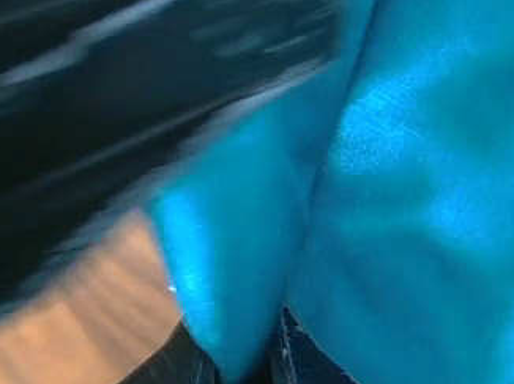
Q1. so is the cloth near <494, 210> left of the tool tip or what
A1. Nope

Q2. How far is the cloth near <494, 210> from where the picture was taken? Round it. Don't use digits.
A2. Five inches

